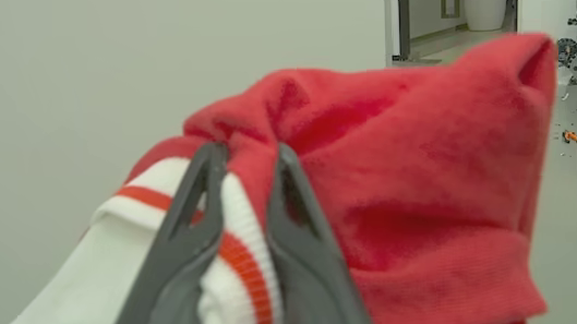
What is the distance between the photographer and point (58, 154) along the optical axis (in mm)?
542

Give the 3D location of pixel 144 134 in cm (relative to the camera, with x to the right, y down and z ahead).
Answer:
(-17.1, -3.3, 61.9)

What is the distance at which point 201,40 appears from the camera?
666 millimetres

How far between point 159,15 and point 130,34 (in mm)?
47

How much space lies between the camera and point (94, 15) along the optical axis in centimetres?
54.9

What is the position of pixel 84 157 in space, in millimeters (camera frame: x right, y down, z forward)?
(-224, -5, 567)

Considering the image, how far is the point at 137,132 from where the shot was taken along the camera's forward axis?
0.614m

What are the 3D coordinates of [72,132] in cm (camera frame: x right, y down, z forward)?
(-23.1, -3.2, 55.0)

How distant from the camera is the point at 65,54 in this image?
533 mm

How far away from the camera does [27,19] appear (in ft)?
1.629

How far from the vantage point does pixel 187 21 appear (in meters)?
0.644

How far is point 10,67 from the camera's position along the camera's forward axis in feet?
1.608

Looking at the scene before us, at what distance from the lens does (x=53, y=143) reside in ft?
1.759
